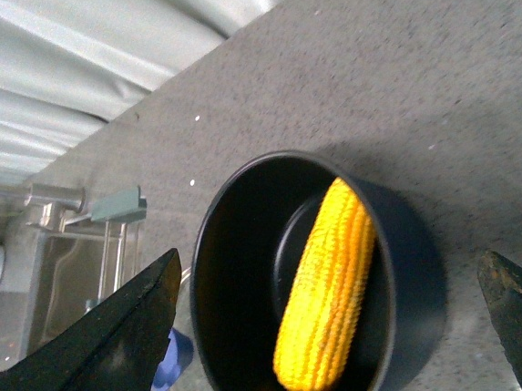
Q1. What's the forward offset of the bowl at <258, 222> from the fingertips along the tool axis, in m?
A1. 0.173 m.

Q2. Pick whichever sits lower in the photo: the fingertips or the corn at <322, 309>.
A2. The corn at <322, 309>.

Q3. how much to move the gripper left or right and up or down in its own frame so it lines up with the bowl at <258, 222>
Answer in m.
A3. 0.037 m left, 0.120 m down.

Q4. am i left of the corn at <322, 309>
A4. Yes.

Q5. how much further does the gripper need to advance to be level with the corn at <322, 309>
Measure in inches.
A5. 3.3 in.

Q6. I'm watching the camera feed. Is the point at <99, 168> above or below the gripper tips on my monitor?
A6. Above.

